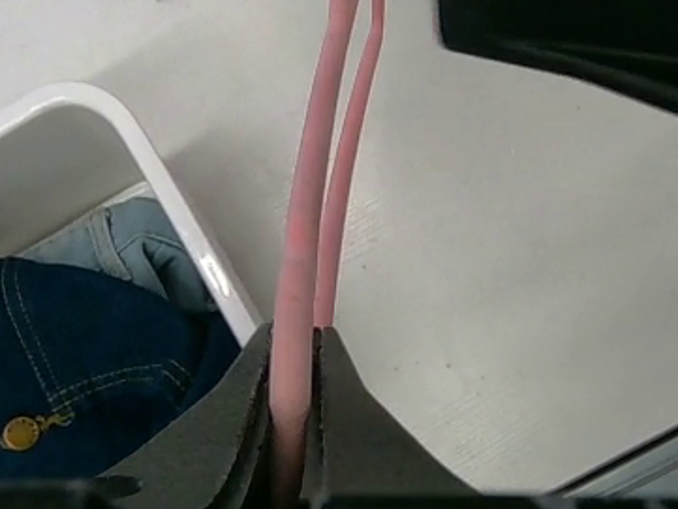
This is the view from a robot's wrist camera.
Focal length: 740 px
Operator: Compute the norm of the vector from the point at <19, 395> to the point at <55, 440>. I need it in centimeters. Answer in a sentence.
Robot: The direct distance between the point at <19, 395> and the point at <55, 440> works out to 3.0 cm.
Operator: Find the distance between the point at <543, 431> and the camera. I need it in centimeters. Answer in a sentence.
Robot: The point at <543, 431> lies at roughly 50.6 cm from the camera.
Operator: depth from camera for the point at <494, 378>
I need it in centimeters. Tell me briefly.
Robot: The point at <494, 378> sits 51.0 cm from the camera.
Operator: Which of the point at <284, 451> and the point at <277, 200> is the camera farther from? Answer in a sentence.
Robot: Comparing how far the point at <284, 451> and the point at <277, 200> are from the camera, the farther is the point at <277, 200>.
